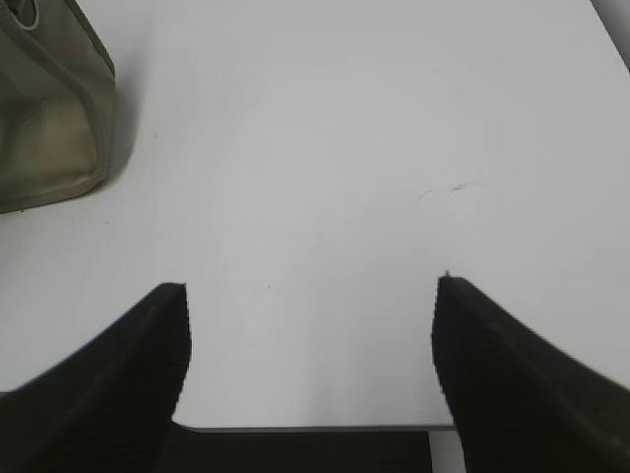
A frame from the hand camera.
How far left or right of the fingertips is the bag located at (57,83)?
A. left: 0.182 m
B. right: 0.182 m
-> A
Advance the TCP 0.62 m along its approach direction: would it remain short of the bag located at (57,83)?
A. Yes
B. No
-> B
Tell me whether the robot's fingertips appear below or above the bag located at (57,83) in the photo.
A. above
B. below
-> B
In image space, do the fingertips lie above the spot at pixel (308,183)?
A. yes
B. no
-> B
